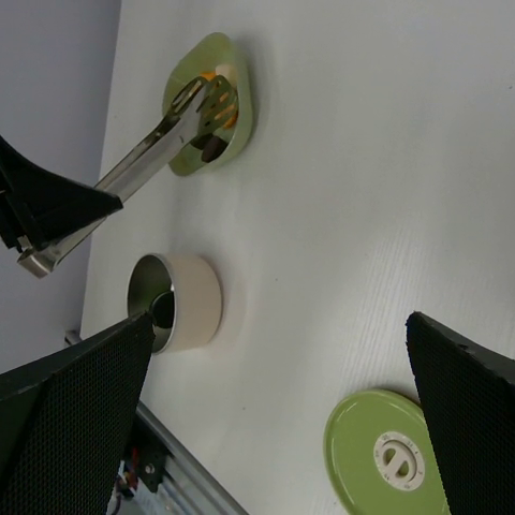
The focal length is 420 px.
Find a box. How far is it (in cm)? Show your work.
Pixel: (193, 302)
Opposite edges: (175, 254), (175, 351)
Span in pixels = 351 - 254 = 97 px
Actual span ~ 10.5 cm
Distance = focal length * actual span / span in pixels = 420 * 10.5 / 97 = 45.5 cm
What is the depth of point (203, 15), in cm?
52.4
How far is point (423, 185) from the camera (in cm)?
31.7
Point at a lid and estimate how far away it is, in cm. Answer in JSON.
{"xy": [390, 455], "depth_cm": 32.0}
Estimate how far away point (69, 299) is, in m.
0.831
